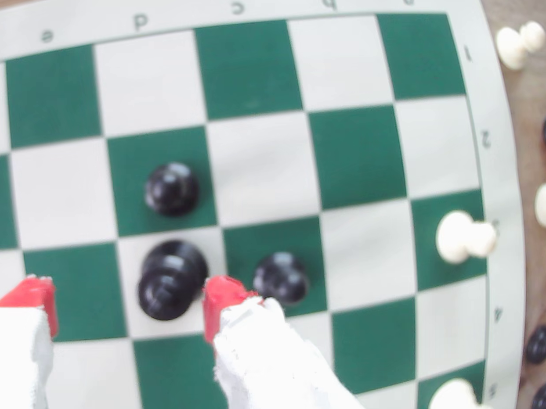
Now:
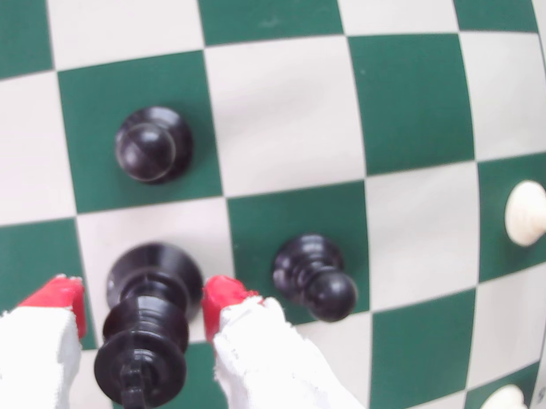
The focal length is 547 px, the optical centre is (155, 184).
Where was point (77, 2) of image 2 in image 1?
[119, 90]
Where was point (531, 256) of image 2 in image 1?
[462, 272]
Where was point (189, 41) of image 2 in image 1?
[196, 117]
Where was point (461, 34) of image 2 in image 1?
[397, 104]
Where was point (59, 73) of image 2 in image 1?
[107, 139]
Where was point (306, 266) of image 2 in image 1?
[276, 273]
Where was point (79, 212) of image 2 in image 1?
[119, 236]
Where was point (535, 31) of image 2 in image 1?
[463, 94]
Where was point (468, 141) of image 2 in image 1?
[401, 183]
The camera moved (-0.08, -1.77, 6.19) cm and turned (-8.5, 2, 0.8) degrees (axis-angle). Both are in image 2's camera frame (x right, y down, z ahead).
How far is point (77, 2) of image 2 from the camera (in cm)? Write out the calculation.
In image 1: (119, 90)
Lens distortion: too large to triangulate
Depth ≈ 13.4 cm
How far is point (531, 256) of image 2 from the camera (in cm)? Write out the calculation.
In image 1: (462, 272)
Lens distortion: too large to triangulate
Depth ≈ 13.3 cm
